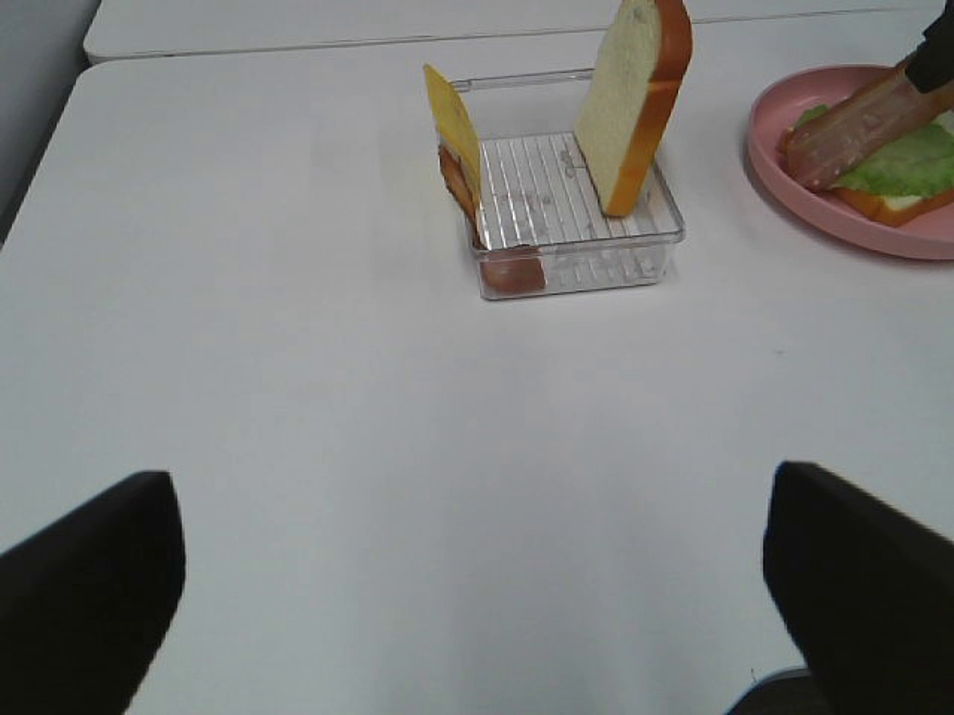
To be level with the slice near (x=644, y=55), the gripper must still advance 39 centimeters.
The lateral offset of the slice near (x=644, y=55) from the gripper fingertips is 11 centimeters to the right.
